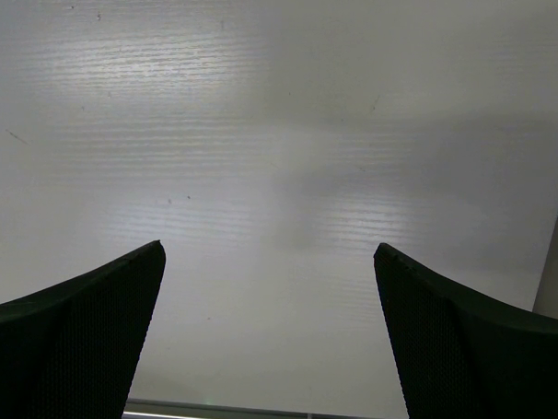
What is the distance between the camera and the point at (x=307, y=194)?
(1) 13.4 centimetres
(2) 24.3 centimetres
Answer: (2)
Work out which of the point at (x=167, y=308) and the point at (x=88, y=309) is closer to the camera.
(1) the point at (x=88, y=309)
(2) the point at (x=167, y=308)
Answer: (1)
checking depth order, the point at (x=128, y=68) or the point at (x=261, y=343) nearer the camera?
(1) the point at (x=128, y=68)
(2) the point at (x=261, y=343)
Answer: (1)
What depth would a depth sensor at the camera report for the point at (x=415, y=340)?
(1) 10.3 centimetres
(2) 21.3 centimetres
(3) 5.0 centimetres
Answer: (1)
